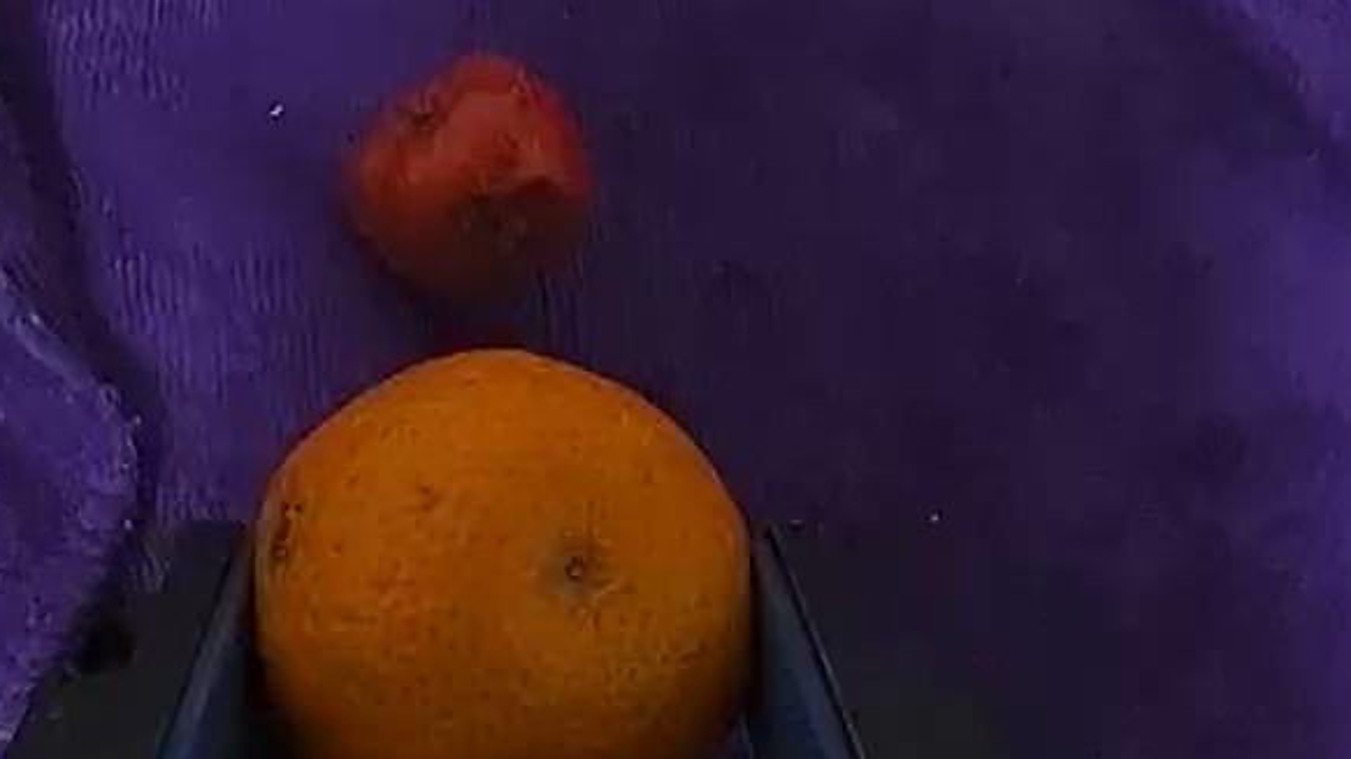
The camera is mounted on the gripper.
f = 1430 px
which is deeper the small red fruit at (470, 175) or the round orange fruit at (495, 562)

small red fruit

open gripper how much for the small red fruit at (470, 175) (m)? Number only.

0.024

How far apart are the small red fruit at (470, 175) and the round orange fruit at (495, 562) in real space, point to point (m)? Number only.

0.044

